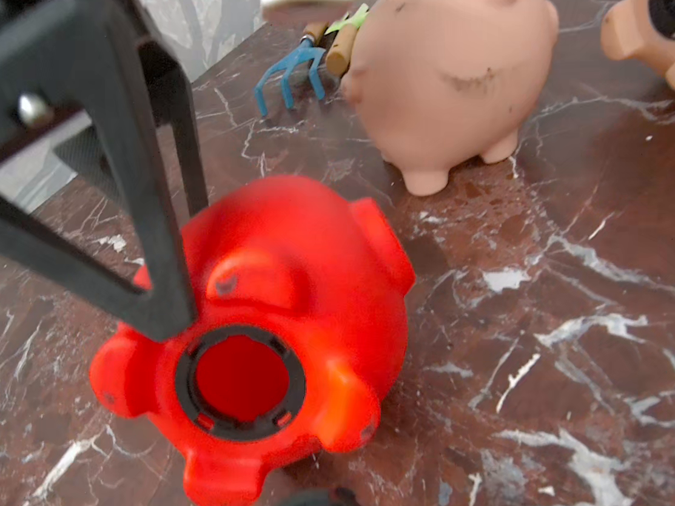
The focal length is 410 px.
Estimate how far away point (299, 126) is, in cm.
38.1
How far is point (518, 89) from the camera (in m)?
0.23
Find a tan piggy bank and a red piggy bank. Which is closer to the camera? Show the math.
Tan piggy bank: pixel (455, 38), depth ~ 20.6 cm
Red piggy bank: pixel (297, 248), depth ~ 12.8 cm
Depths: 12.8 < 20.6
Answer: red piggy bank
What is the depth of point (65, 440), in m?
0.25
